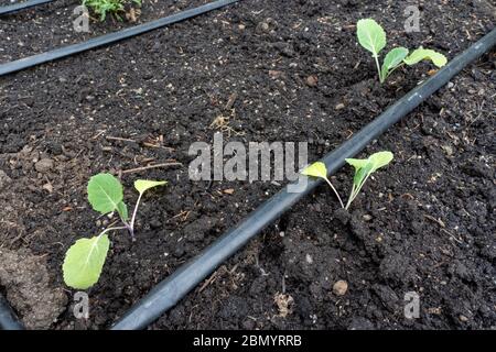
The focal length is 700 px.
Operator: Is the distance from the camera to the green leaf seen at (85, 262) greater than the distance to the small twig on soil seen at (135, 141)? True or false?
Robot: false
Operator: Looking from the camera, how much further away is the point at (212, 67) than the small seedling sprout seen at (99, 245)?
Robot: 211 mm
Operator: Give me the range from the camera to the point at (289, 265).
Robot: 505 mm
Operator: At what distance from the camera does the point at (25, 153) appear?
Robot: 591 mm
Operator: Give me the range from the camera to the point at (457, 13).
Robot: 752 mm
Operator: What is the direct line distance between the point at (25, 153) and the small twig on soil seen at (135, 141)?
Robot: 92 mm
